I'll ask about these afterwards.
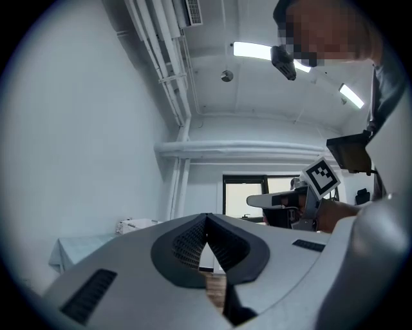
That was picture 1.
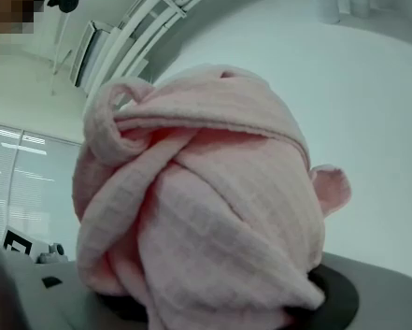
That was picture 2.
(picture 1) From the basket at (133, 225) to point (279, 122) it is 3.26 m.
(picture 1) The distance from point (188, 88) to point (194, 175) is 1.74 m.
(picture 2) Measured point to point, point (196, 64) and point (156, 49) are 0.96 m apart.
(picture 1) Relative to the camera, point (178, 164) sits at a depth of 1.72 m.
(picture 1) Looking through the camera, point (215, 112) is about 2.22 m away.
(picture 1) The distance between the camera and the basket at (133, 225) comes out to 0.59 m.
